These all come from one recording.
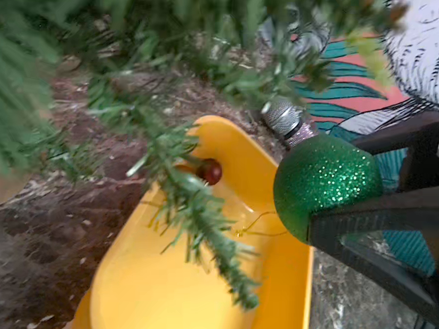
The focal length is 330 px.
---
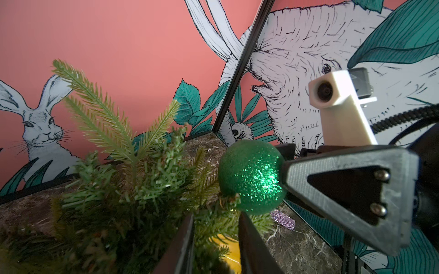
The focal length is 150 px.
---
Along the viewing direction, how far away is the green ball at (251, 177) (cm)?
Its depth is about 10.4 cm.
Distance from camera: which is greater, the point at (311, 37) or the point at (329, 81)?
That's the point at (311, 37).
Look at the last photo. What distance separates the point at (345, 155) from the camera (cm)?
Its depth is about 9.7 cm.
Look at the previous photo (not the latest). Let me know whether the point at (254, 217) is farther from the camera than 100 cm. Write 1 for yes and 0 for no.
0
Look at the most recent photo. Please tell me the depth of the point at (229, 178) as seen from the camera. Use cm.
About 11.0 cm from the camera.
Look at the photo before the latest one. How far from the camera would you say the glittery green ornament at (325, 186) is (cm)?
Depth: 14.0 cm.
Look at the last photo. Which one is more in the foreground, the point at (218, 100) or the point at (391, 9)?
The point at (391, 9) is closest.
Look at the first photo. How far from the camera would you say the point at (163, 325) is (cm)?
Around 26.5 cm.
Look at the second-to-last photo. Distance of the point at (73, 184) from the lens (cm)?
It's about 28.6 cm away.
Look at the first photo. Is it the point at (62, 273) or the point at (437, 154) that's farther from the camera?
It would be the point at (62, 273).
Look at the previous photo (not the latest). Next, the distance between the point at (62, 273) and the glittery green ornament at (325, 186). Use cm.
It's about 19.7 cm.
